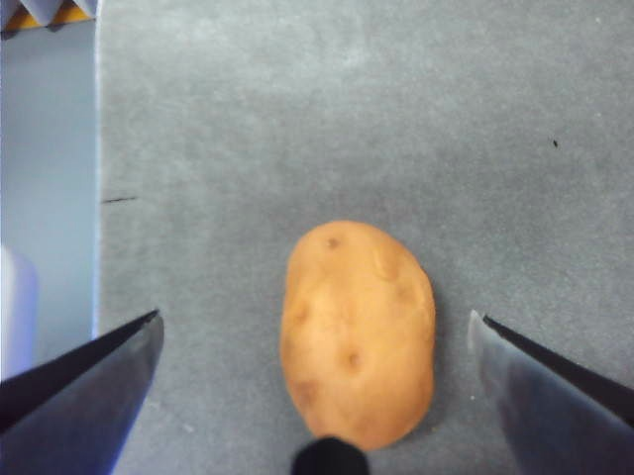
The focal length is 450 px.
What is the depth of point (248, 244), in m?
0.227
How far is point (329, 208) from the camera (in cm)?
23.2
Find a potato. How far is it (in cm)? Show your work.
Location: (357, 332)
Edges: (353, 443), (361, 222)
Size in the image = √((361 − 353)² + (443 − 222)²) = 221 px
Actual size ≈ 8.2 cm
Distance = focal length × actual size / size in the image = 450 × 8.2 / 221 = 16.7 cm
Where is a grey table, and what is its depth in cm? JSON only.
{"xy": [298, 119], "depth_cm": 25.2}
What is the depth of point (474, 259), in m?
0.218
